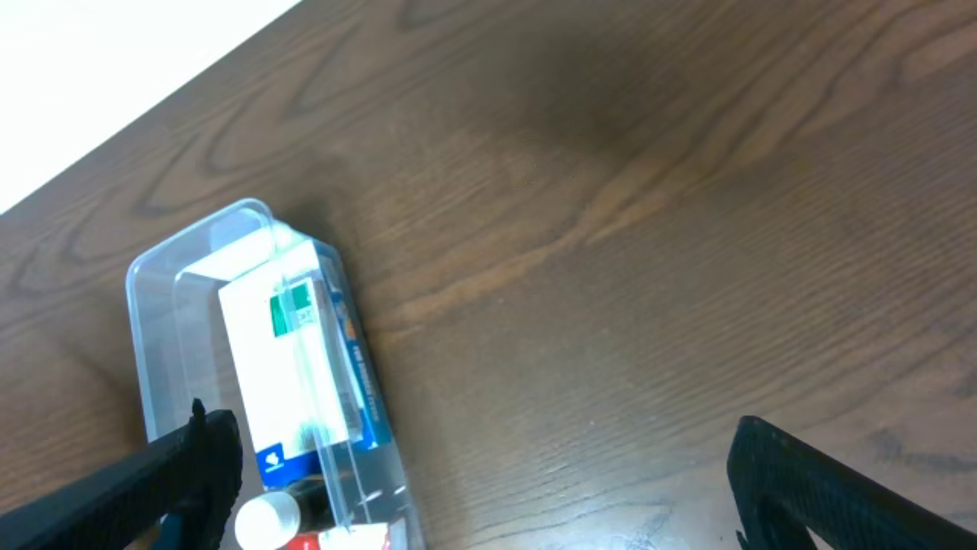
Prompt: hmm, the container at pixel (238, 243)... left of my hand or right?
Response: left

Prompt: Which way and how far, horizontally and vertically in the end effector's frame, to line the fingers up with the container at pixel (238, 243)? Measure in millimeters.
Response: left: 187 / down: 63

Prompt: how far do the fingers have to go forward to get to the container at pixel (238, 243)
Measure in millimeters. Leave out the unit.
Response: 274

